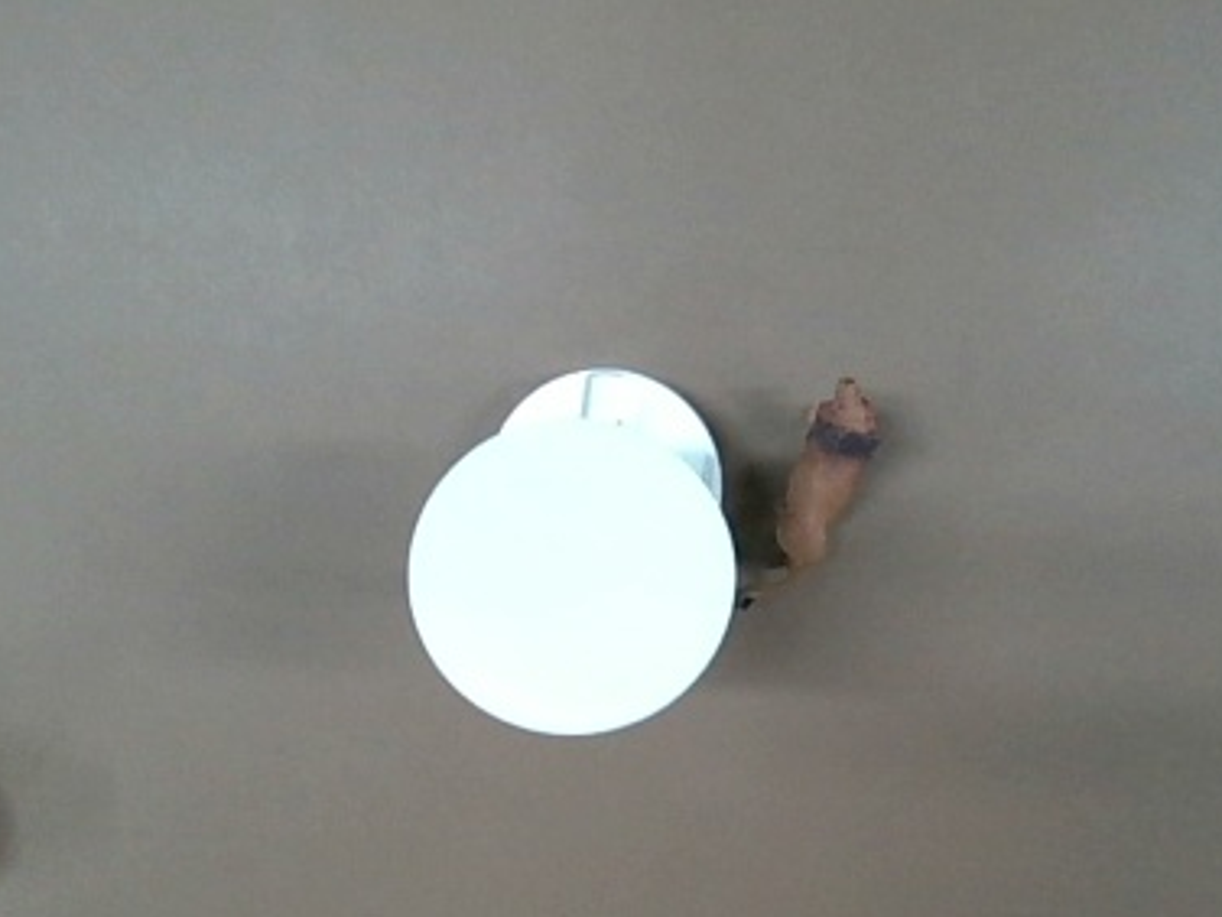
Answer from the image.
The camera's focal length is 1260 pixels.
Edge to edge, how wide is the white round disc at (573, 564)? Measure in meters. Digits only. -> 0.114
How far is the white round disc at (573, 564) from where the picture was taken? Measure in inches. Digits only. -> 17.6
